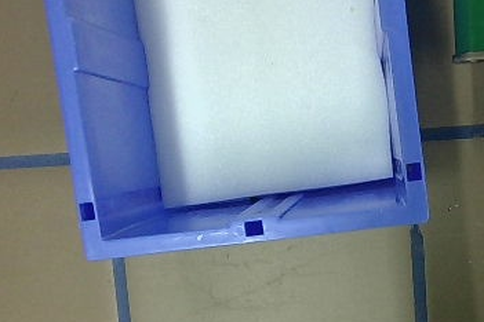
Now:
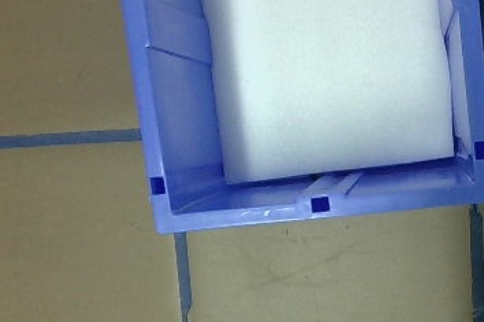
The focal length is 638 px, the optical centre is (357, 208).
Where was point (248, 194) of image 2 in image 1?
[187, 218]
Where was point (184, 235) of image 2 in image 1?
[122, 261]
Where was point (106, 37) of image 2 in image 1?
[40, 60]
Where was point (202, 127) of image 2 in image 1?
[136, 150]
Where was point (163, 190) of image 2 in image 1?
[93, 216]
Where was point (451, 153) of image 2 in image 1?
[390, 174]
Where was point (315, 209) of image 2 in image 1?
[248, 233]
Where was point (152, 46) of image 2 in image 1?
[81, 69]
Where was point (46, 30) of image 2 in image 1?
out of view
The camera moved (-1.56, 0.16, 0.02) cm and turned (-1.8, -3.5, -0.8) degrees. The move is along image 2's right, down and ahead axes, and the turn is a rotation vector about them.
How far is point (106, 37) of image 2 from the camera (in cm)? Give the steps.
Match in image 1: (40, 60)
Lens distortion: small
Without the rotation = (40, 60) rotated by (1.8, 3.5, 0.8) degrees = (87, 39)
Parallax in x = 87 - 106 = -19 px
Pixels from centre = 87 - 357 = -270 px
Depth = (focal length * move right - pixels from centre * move ahead) / parallax = (638 * (-1.56) - (-270) * 0.02) / (-19) = (-995.28 - (-5.4)) / (-19) = -989.88 / (-19) = 52.1 cm
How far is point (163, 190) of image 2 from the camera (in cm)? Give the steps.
Match in image 1: (93, 216)
Lens distortion: small
Without the rotation = (93, 216) rotated by (1.8, 3.5, 0.8) degrees = (138, 193)
Parallax in x = 138 - 163 = -25 px
Pixels from centre = 138 - 357 = -219 px
Depth = (focal length * move right - pixels from centre * move ahead) / parallax = (638 * (-1.56) - (-219) * 0.02) / (-25) = (-995.28 - (-4.38)) / (-25) = -990.9 / (-25) = 39.6 cm
